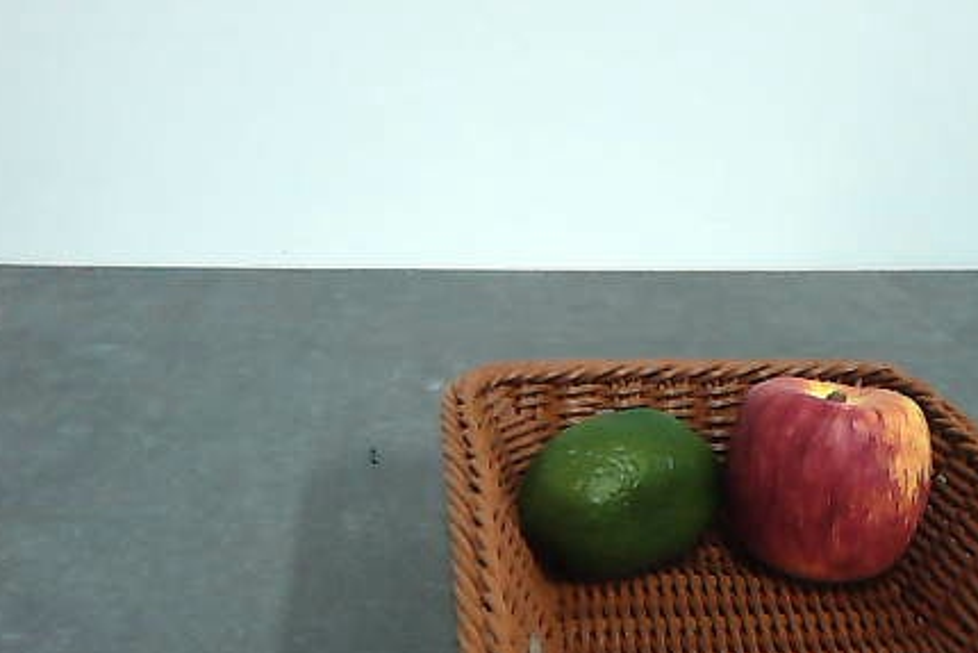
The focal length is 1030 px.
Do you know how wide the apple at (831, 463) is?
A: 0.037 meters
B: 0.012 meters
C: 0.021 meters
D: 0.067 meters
D
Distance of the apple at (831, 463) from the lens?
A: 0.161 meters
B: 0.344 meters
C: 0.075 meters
B
